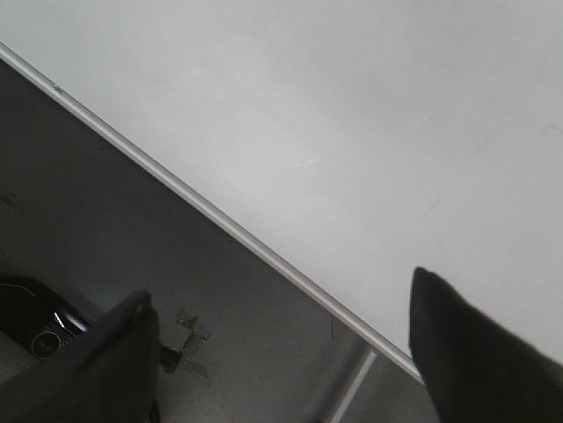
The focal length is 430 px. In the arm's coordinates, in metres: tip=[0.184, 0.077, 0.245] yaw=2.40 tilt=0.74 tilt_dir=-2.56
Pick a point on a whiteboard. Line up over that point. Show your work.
Whiteboard: pixel (368, 140)
Going straight down, the gripper lands at: (195, 360)
Offset right in the picture: about 0.104 m
Offset up in the picture: about 0.153 m
Picture right, in the arm's axes = (cos(yaw), sin(yaw)) = (cos(2.40), sin(2.40)) = (-0.737, 0.675)
Picture up, in the arm's axes = (-sin(yaw), cos(yaw)) = (-0.675, -0.737)
Move = offset right * picture right + offset up * picture up = 0.104 * (-0.737, 0.675) + 0.153 * (-0.675, -0.737) = (-0.180, -0.043) m
Goal = tip + move = (0.184, 0.077) + (-0.180, -0.043) = (0.004, 0.034) m
Length of the move = sqrt((-0.180)^2 + (-0.043)^2) = 0.185 m
Lined up to begin with (within 0.02 m)? 0.185 >= 0.02, so no
